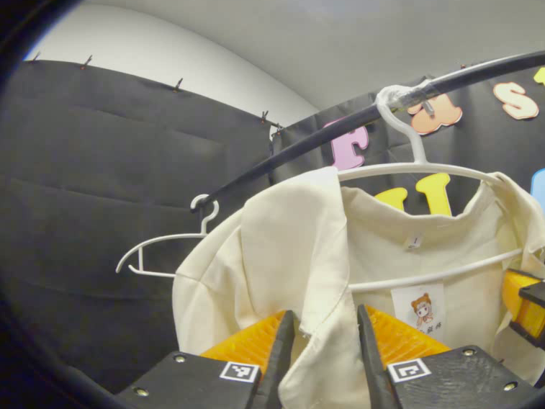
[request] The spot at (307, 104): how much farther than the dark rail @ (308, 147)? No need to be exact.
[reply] 2.60 meters
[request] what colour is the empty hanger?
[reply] The empty hanger is white.
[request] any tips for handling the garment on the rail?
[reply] Pinch the fabric gently and support the hanger so the garment doesn't slip off or pull the rail.
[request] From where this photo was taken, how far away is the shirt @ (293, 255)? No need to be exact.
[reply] 0.15 meters
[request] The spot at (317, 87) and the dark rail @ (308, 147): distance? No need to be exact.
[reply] 3.00 meters
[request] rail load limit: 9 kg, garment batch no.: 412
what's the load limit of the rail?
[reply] The rail's load limit is 9 kg.
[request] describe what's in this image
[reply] A gripper with orange-lined fingers is at a cream garment on a white hanger, hung from a dark rail, with an empty hanger beside it and black sheeting with colourful letters behind.
